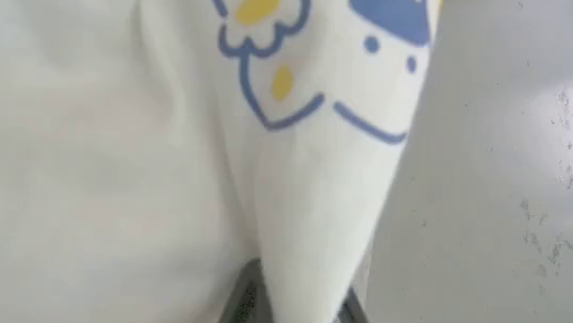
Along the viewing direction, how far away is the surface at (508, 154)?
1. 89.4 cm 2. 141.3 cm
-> 1
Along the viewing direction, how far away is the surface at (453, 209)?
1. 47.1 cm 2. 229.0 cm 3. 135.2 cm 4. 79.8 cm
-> 4
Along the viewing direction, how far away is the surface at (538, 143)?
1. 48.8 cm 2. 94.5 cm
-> 2
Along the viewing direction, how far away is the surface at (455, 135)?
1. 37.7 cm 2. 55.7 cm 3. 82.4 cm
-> 3
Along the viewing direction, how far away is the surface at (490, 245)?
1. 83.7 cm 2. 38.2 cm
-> 1
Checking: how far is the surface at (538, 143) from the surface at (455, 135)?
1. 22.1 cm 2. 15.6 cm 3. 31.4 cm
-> 1
